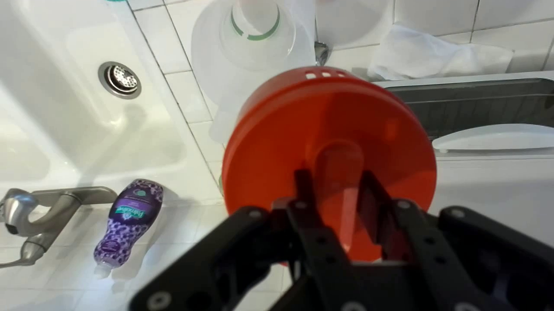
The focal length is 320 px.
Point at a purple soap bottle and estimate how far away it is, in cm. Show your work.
Pixel: (128, 223)
Edge pixels: (95, 269), (154, 182)
Apparent size = √((154 - 95)² + (269 - 182)²) = 105 px
Actual size ≈ 22.6 cm
Distance = focal length × actual size / apparent size = 320 × 22.6 / 105 = 68.9 cm
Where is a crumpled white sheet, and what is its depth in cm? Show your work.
Pixel: (433, 56)
Edge pixels: (377, 47), (487, 73)
Apparent size = √((487 - 377)² + (73 - 47)²) = 113 px
Actual size ≈ 17.9 cm
Distance = focal length × actual size / apparent size = 320 × 17.9 / 113 = 50.7 cm
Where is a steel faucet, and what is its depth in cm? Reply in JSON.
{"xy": [62, 211], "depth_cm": 81.3}
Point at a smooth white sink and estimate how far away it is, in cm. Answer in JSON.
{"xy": [147, 142], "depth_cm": 86.6}
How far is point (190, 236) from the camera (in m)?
0.760
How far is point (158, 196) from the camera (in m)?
0.781
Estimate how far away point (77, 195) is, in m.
0.852
